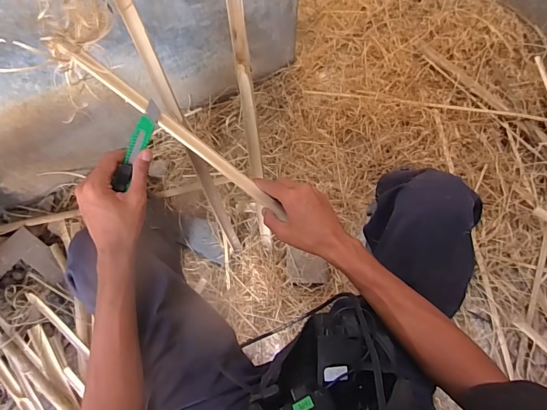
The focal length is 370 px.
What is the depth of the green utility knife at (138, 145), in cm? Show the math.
Edge pixels: (156, 104), (114, 191)
True span across the line of sight: about 13.0 cm
Apparent span = sqrt((156 - 114)^2 + (191 - 104)^2) = 97 px
Depth = focal length * true span / apparent span = 370 * 13.0 / 97 = 49.6 cm
